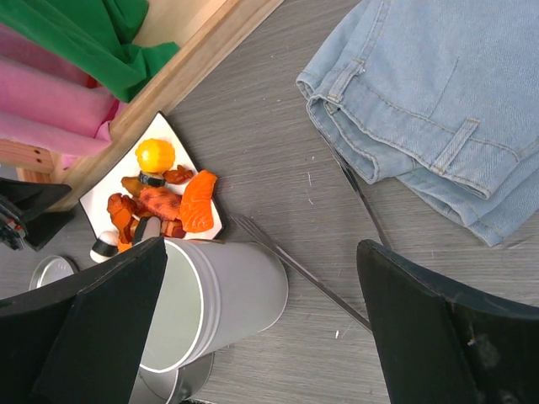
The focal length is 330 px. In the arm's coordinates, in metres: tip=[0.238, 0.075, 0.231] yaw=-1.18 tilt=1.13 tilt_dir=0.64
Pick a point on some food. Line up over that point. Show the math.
Food: at (195, 208)
Going straight down, the gripper lands at: (362, 259)
Gap right in the image ~ -0.193 m
Gap up in the image ~ 0.065 m
Image right, in the arm's axes = (cos(yaw), sin(yaw)) = (cos(-1.18), sin(-1.18)) = (0.381, -0.925)
Image up, in the arm's axes = (-sin(yaw), cos(yaw)) = (0.925, 0.381)
Move = gap right * image right + gap up * image up = -0.193 * (0.381, -0.925) + 0.065 * (0.925, 0.381) = (-0.013, 0.203) m
New position = tip + move = (0.238, 0.075) + (-0.013, 0.203) = (0.225, 0.278) m
Distance to move = sqrt((-0.013)**2 + 0.203**2) = 0.203 m
Lined up before moving (within 0.02 m)? 0.203 >= 0.02, so no
